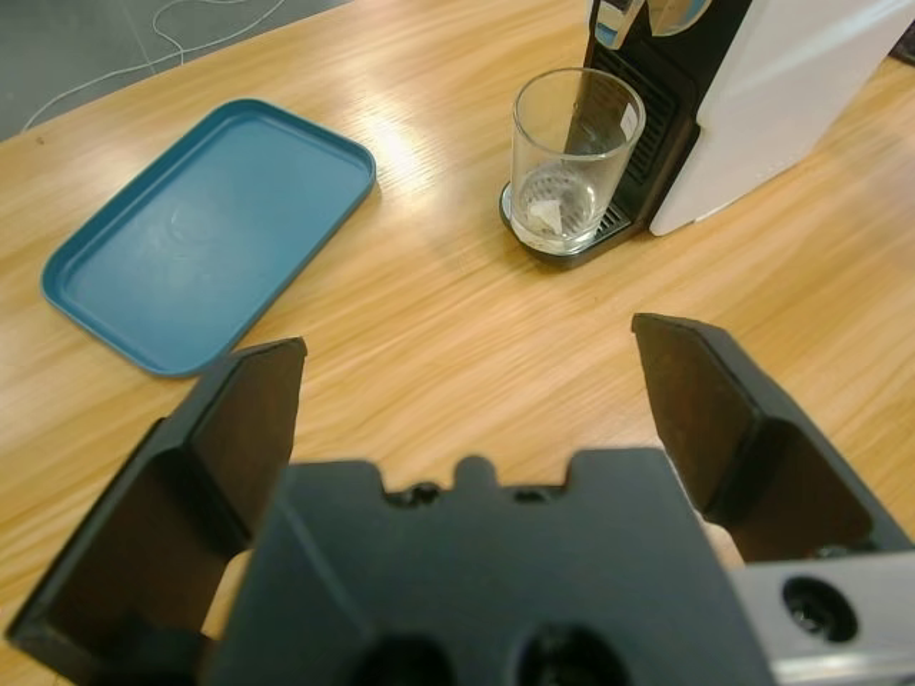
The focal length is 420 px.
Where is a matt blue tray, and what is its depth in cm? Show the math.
Position in the image: (189, 253)
Edge pixels: (106, 340), (305, 120)
Size in the image = sqrt((305 - 106)**2 + (340 - 120)**2) = 297 px
Actual size ~ 23.8 cm
Depth = focal length * actual size / size in the image = 420 * 23.8 / 297 = 33.7 cm
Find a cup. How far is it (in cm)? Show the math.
Position in the image: (579, 117)
Edge pixels: (514, 135), (618, 182)
Size in the image = sqrt((618 - 514)**2 + (182 - 135)**2) = 114 px
Actual size ~ 6.8 cm
Depth = focal length * actual size / size in the image = 420 * 6.8 / 114 = 25.1 cm
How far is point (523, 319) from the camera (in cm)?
30.8
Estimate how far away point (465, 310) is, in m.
0.311
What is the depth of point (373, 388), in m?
0.289
